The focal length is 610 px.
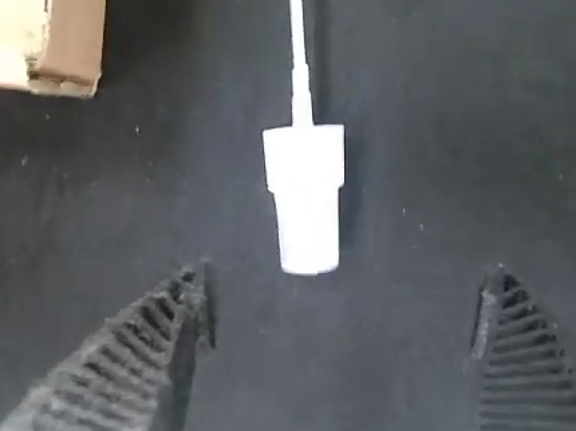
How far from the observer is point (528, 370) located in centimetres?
9.7

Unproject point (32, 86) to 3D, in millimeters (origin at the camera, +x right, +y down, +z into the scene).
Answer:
(-59, -30, 139)

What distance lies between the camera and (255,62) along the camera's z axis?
18.0cm

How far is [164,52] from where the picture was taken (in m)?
0.180

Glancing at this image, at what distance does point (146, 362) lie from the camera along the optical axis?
0.333ft

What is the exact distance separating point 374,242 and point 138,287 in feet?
0.247

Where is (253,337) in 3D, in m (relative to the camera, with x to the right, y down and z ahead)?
(-0.011, 0.039, 0.193)

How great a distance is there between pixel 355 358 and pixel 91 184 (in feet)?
0.324

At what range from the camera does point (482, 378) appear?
0.096 meters

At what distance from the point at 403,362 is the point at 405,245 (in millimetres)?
37

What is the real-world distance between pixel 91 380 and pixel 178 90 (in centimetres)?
10.7

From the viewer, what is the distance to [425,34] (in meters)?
0.177

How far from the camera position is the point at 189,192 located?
0.611 feet

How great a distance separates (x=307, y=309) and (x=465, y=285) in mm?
49

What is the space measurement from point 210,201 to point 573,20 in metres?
0.117

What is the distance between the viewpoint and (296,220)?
0.571 ft

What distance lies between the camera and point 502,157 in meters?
0.182

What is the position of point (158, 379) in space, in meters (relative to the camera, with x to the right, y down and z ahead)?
(-0.021, 0.027, 0.098)
